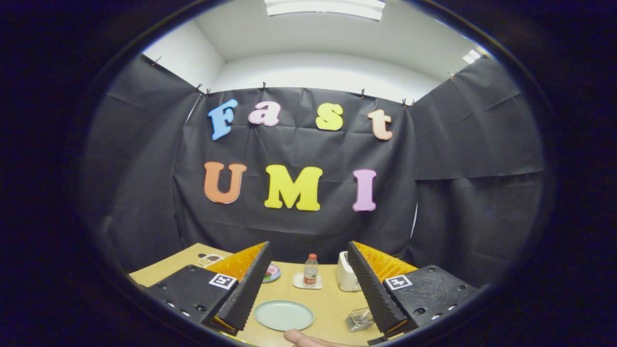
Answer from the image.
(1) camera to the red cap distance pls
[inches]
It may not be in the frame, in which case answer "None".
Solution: approx. 21.2 inches
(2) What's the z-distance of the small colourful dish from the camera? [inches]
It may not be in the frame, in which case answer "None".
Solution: approx. 25.0 inches
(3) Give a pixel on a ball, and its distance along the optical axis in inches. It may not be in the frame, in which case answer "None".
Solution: None
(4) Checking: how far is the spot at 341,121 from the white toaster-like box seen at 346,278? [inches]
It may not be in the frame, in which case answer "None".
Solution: approx. 43.4 inches
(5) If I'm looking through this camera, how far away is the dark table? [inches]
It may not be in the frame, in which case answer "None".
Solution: None
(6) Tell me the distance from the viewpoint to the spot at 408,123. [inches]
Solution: approx. 41.1 inches
